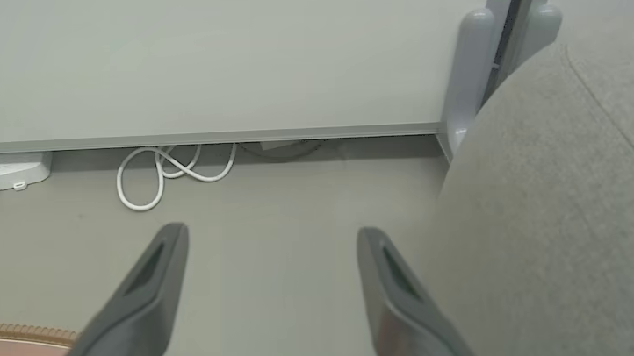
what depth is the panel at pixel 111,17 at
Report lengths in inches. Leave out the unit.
21
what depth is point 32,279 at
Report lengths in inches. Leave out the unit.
21
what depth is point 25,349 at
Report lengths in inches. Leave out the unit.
13
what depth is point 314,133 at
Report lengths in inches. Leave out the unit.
26
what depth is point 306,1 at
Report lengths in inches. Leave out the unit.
21
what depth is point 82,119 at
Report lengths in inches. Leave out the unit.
25
